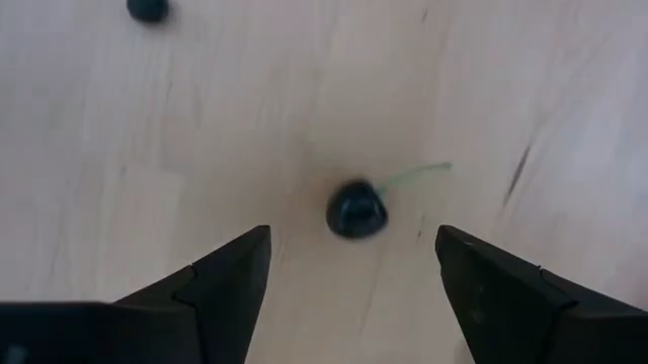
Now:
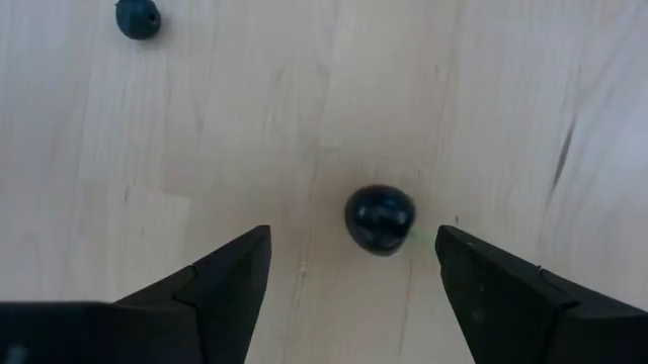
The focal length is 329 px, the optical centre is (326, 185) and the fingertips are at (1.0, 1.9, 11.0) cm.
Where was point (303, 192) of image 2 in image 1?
[289, 183]
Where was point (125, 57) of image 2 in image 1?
[130, 38]
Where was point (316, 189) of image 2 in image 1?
[301, 182]
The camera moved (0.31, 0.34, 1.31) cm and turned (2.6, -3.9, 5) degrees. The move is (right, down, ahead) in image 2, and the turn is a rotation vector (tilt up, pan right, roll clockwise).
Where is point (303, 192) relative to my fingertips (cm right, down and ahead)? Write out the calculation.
Match in image 1: (289, 183)
Lens distortion: small
With the camera's turn undone = (289, 183) rotated by (-2.6, 3.9, -5) degrees = (312, 200)
Disparity in x = 312 - 303 = 9 px, too small to triangulate
Depth by eye: about 13.0 cm
Right of the camera = (x - centre x) * depth / focal length = (303 - 326) * 13.0 / 329 = -0.9 cm
Down from the camera = (y - centre y) * depth / focal length = (192 - 185) * 13.0 / 329 = 0.3 cm
Offset = (right, down, depth) - fingertips = (-0.9, 0.3, 13.0) - (1.0, 1.9, 11.0) = (-1.9, -1.6, 2.0) cm
Between the fingers? no
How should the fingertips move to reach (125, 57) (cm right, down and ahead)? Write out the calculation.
Match in image 1: (130, 38)
Lens distortion: small
With the camera's turn undone = (130, 38) rotated by (-2.6, 3.9, -5) degrees = (152, 76)
Disparity in x = 152 - 125 = 27 px
Pixels from centre = 152 - 326 = -174 px
Depth = (focal length * move right - pixels from centre * move ahead) / disparity = (329 * 0.31 - (-174) * 1.31) / 27 = (101.99 - (-227.94)) / 27 = 329.93 / 27 = 12.2 cm
Right of the camera: about -7.6 cm
Down from the camera: about -4.8 cm
Offset = (right, down, depth) - fingertips = (-7.6, -4.8, 12.2) - (1.0, 1.9, 11.0) = (-8.6, -6.7, 1.2) cm
Between the fingers? no
